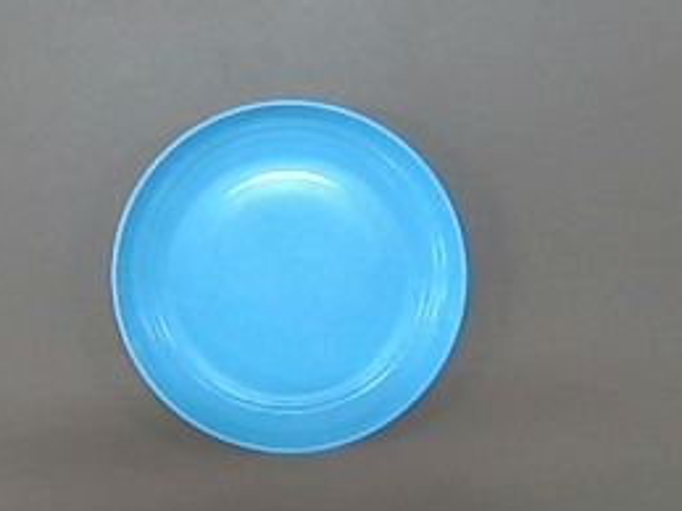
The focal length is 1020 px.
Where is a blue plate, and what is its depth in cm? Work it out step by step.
Pixel: (290, 277)
Endpoints: (111, 277), (467, 277)
Size in pixels = 467 − 111 = 356 px
Actual size ≈ 19.8 cm
Distance = focal length × actual size / size in pixels = 1020 × 19.8 / 356 = 56.7 cm
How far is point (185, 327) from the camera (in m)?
0.58
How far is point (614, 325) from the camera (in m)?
0.59
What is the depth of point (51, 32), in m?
0.58
